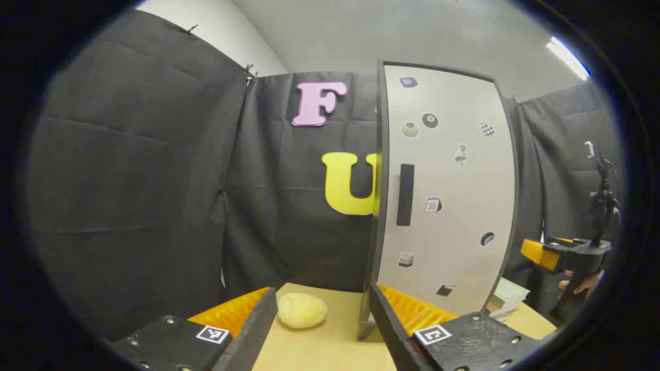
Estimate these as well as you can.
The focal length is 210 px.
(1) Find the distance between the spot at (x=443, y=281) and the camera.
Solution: about 0.410 metres
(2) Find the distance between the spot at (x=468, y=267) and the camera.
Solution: about 0.404 metres
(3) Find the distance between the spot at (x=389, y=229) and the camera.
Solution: about 0.448 metres
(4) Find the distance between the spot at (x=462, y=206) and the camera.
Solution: about 0.422 metres
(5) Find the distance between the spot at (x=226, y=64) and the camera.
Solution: about 0.924 metres
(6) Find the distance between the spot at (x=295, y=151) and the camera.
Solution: about 0.971 metres
